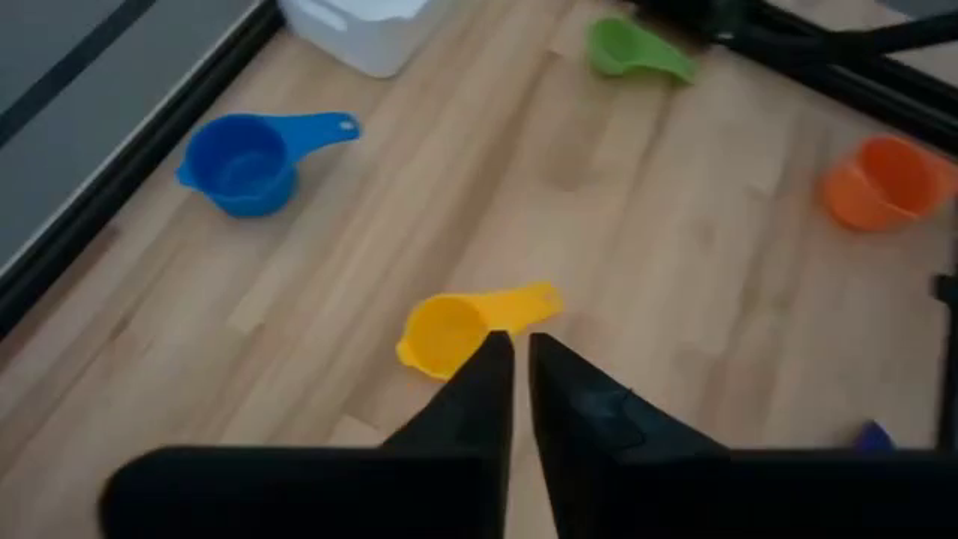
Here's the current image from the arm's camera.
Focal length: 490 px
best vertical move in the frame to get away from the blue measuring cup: down
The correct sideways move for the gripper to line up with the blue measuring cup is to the left.
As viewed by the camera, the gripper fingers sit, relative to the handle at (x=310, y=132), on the right.
